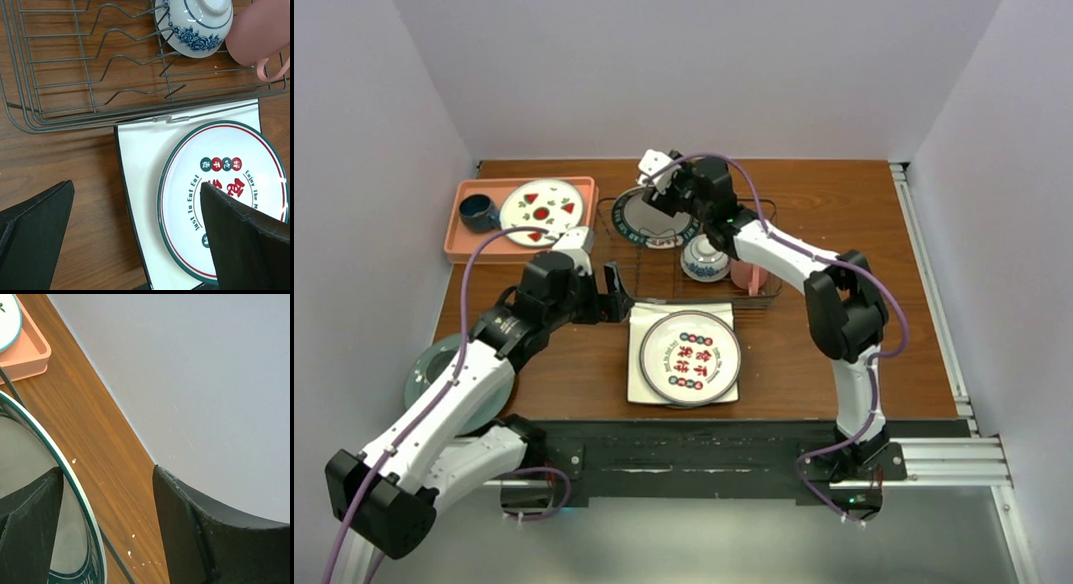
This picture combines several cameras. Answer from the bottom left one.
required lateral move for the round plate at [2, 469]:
left
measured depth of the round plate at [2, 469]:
21.0 centimeters
